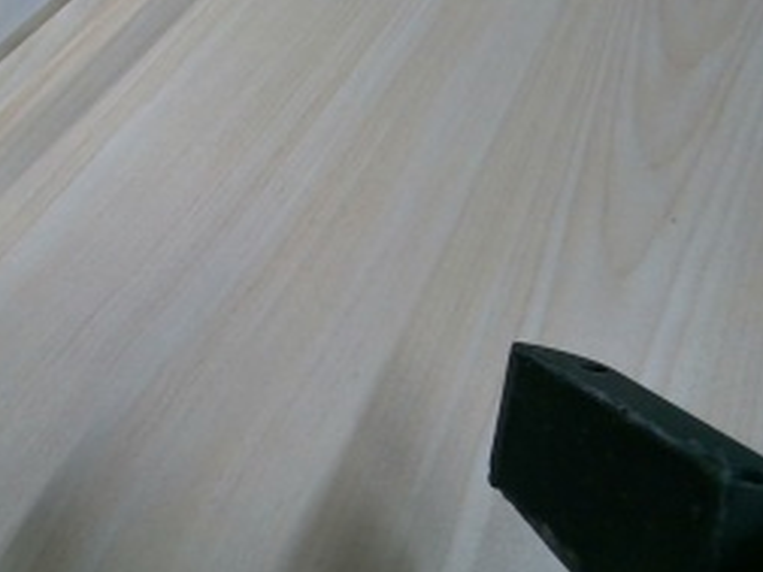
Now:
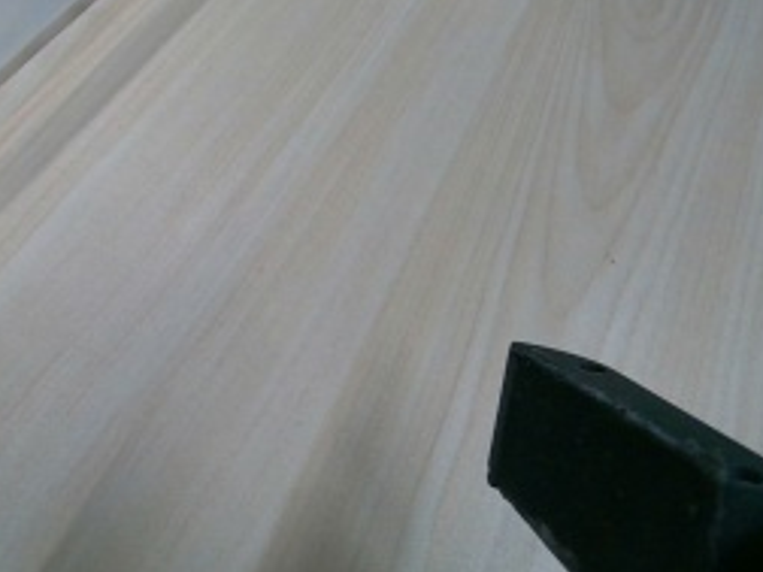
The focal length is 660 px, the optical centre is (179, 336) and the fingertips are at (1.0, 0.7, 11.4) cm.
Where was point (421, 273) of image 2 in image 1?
[477, 227]
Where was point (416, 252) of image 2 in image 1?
[471, 206]
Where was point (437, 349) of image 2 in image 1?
[495, 305]
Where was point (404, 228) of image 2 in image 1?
[458, 181]
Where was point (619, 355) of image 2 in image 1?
[683, 316]
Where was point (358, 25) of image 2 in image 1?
out of view
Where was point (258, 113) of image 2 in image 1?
[306, 62]
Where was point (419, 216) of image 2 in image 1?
[474, 169]
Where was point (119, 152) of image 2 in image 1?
[162, 99]
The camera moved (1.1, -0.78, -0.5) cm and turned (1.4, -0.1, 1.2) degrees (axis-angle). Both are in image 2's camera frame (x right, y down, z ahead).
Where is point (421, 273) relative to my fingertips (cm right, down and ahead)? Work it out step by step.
Same point in image 1: (477, 227)
Lens distortion: small
Corrected for the turn = (477, 227) rotated by (-1.4, 0.1, -1.2) degrees = (475, 237)
Shift in x = 475 - 421 = 54 px
Pixels from centre = 475 - 179 = 296 px
Depth = (focal length · move right - pixels from centre · move ahead) / shift = (660 · 1.1 - 296 · (-0.5)) / 54 = (726 - (-148)) / 54 = 874 / 54 = 16.2 cm
Right of the camera = (x - centre x) · depth / focal length = (421 - 179) · 16.2 / 660 = 5.9 cm
Down from the camera = (y - centre y) · depth / focal length = (273 - 336) · 16.2 / 660 = -1.5 cm
Offset = (right, down, depth) - fingertips = (5.9, -1.5, 16.2) - (1.0, 0.7, 11.4) = (4.9, -2.2, 4.8) cm
Between the fingers? no
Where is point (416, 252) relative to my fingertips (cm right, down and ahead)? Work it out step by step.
Same point in image 1: (471, 206)
Lens distortion: small
Corrected for the turn = (471, 206) rotated by (-1.4, 0.1, -1.2) degrees = (468, 217)
Shift in x = 468 - 416 = 52 px
Pixels from centre = 468 - 179 = 289 px
Depth = (focal length · move right - pixels from centre · move ahead) / shift = (660 · 1.1 - 289 · (-0.5)) / 52 = (726 - (-144.5)) / 52 = 870.5 / 52 = 16.7 cm
Right of the camera = (x - centre x) · depth / focal length = (416 - 179) · 16.7 / 660 = 6.0 cm
Down from the camera = (y - centre y) · depth / focal length = (252 - 336) · 16.7 / 660 = -2.1 cm
Offset = (right, down, depth) - fingertips = (6.0, -2.1, 16.7) - (1.0, 0.7, 11.4) = (5.0, -2.8, 5.3) cm
Between the fingers? no
